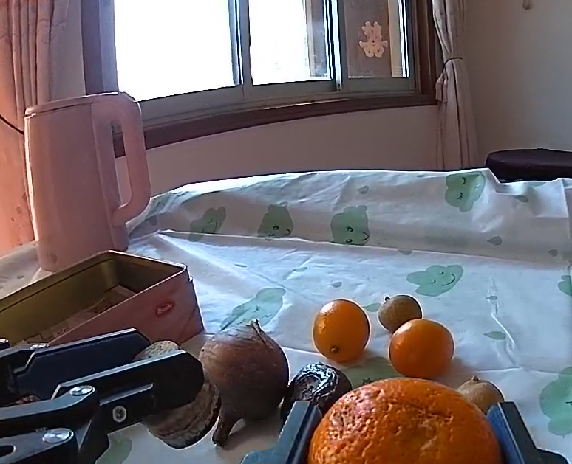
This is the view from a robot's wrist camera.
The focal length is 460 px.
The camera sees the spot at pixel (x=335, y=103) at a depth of 1.85 m.
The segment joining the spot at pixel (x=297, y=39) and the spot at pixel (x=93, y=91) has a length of 0.95 m.
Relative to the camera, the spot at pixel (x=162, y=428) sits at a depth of 0.16 m.
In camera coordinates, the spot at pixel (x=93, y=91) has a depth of 1.21 m.
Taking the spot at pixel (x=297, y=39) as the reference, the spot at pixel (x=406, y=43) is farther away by 0.39 m.
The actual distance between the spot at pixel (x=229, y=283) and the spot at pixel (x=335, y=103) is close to 1.58 m.
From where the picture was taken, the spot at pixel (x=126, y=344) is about 0.17 m away.
